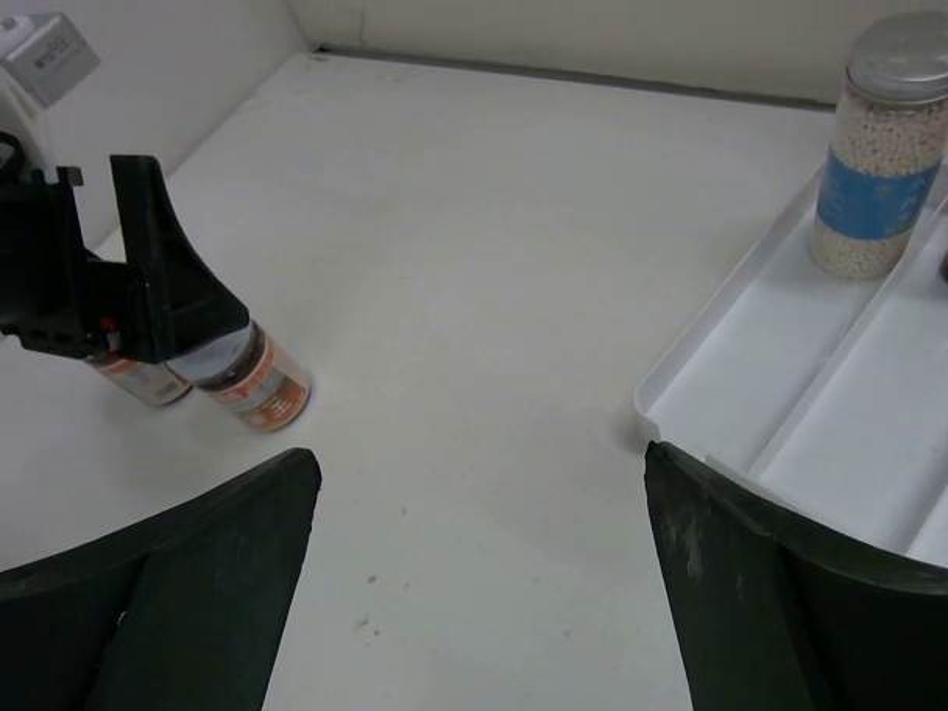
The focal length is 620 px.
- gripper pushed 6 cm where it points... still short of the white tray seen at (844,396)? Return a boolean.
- True
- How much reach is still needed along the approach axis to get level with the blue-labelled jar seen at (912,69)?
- 22.1 cm in the pointing direction.
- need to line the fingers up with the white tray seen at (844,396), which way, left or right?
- Should be right.
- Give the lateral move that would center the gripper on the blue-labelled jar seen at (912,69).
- Just about 20.4 cm right.
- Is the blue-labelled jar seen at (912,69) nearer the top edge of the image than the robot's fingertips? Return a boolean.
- True.
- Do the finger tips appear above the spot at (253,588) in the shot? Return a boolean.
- True.
